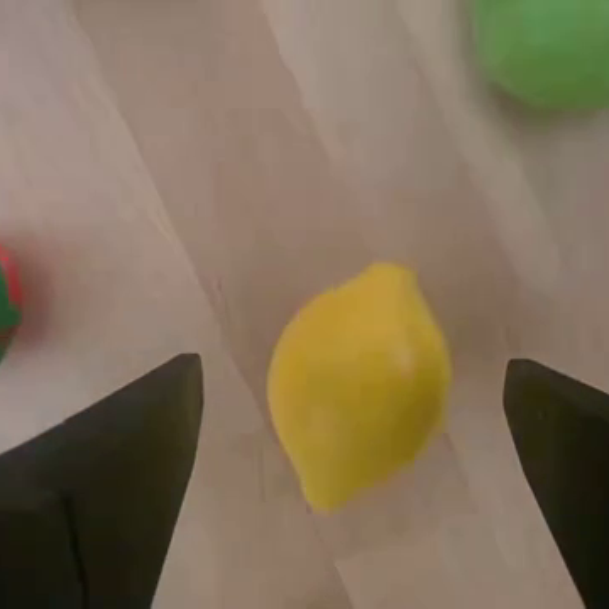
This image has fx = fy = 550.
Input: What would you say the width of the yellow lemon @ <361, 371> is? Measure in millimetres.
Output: I'd say 44 millimetres.
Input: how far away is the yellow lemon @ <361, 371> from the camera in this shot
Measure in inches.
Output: 4.5 inches from the camera.
